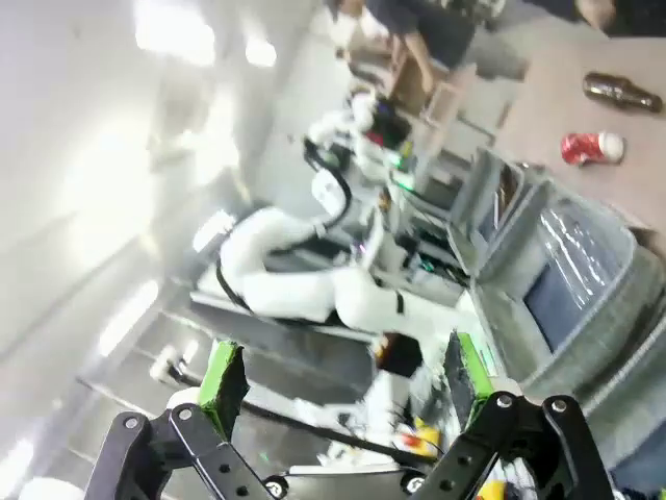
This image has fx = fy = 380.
How much farther from the camera is the spot at pixel <225, 213> than the spot at pixel <162, 213>? Reply in plain English.
The depth of the spot at pixel <225, 213> minus the depth of the spot at pixel <162, 213> comes out to 1.17 metres.
Distance of the spot at pixel <148, 392> from the lens? Reply in plain English.
Relative to the camera, the spot at pixel <148, 392> sits at a depth of 2.74 metres.
Who is nearer to the camera, the spot at pixel <645, 100> or the spot at pixel <621, 373>? Reply in plain English.
Out of the spot at pixel <645, 100> and the spot at pixel <621, 373>, closest to the camera is the spot at pixel <621, 373>.
Tell which is farther away: the spot at pixel <338, 359> or the spot at pixel <127, 190>. Reply in plain English.
Given the spot at pixel <338, 359> and the spot at pixel <127, 190>, the farther one from the lens is the spot at pixel <338, 359>.
distance the spot at pixel <645, 100> and the spot at pixel <162, 213>
Reply in plain English.
The real-world distance between the spot at pixel <645, 100> and the spot at pixel <162, 213> is approximately 3.35 metres.
Estimate how far the spot at pixel <621, 373> lies from the spot at pixel <148, 392> in the physical scene. Reply in plain English.
Measured point to point, the spot at pixel <148, 392> and the spot at pixel <621, 373> are 3.21 metres apart.
